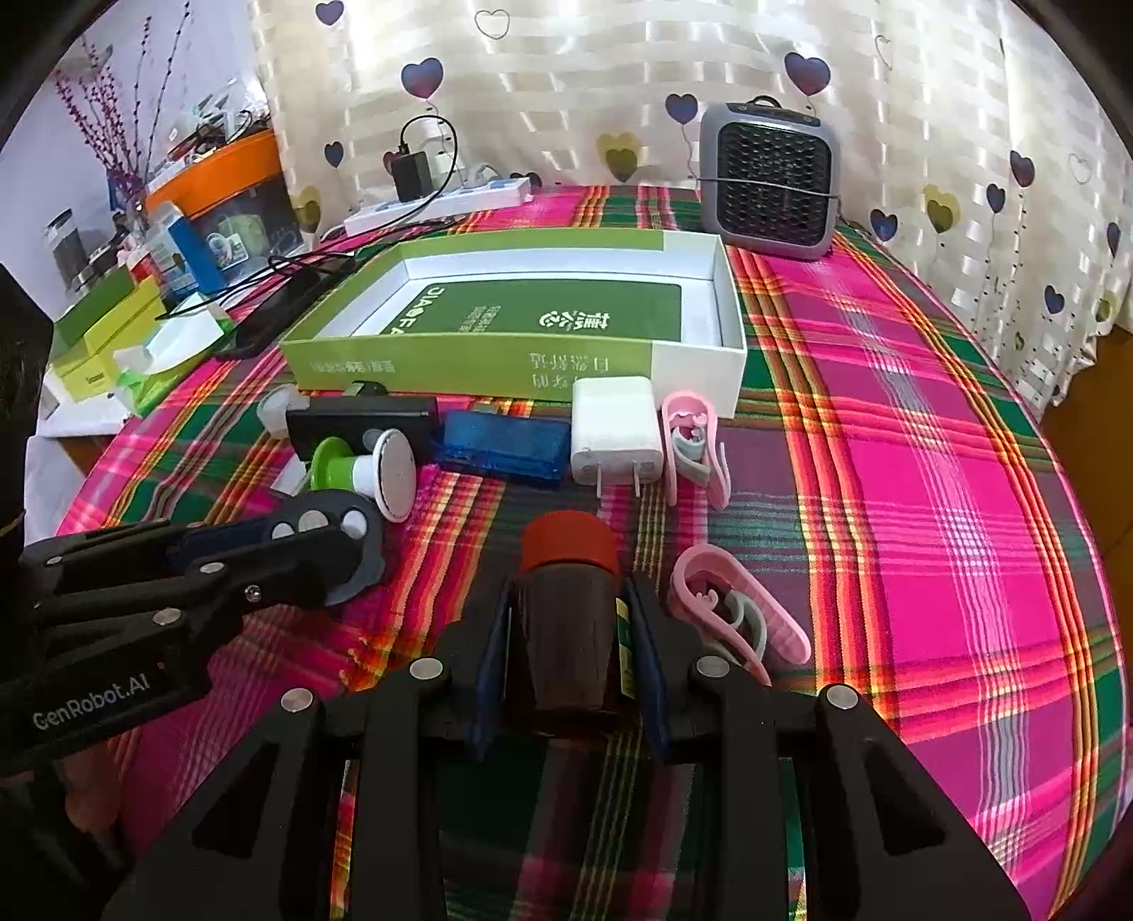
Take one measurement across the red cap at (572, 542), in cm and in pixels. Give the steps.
Physical size ~ 2.6 cm
Endpoints: (521, 540), (616, 545)
Size in the image = sqrt((616 - 521)**2 + (545 - 540)**2) = 95 px
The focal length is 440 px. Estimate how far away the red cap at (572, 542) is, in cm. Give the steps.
Distance from the camera = focal length * physical size / size in the image = 440 * 2.6 / 95 = 12.0 cm
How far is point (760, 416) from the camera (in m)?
0.177
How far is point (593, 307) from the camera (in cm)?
24.6
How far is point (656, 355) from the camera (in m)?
0.161
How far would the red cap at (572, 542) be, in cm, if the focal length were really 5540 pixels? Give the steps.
Distance from the camera = focal length * physical size / size in the image = 5540 * 2.6 / 95 = 151.6 cm
